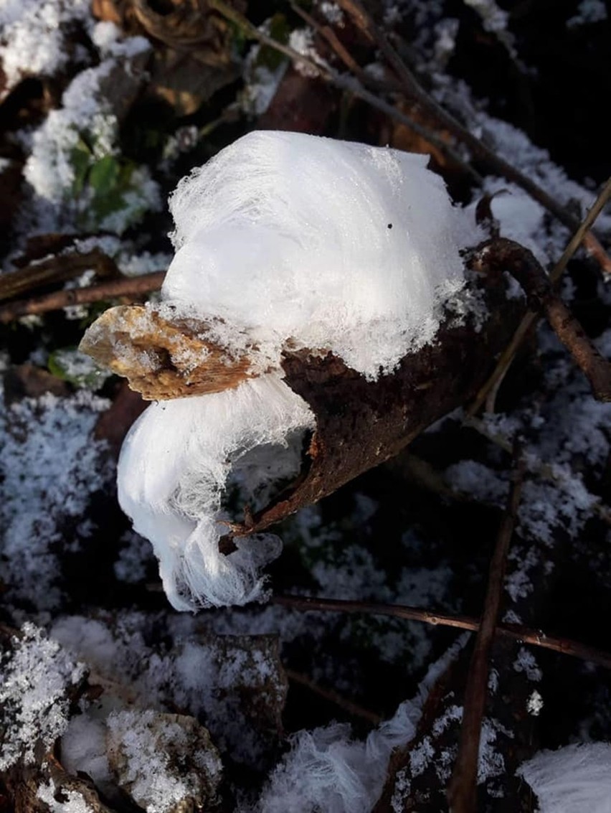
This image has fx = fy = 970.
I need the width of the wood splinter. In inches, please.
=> 0.7 inches
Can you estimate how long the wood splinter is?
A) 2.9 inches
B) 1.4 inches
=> B) 1.4 inches
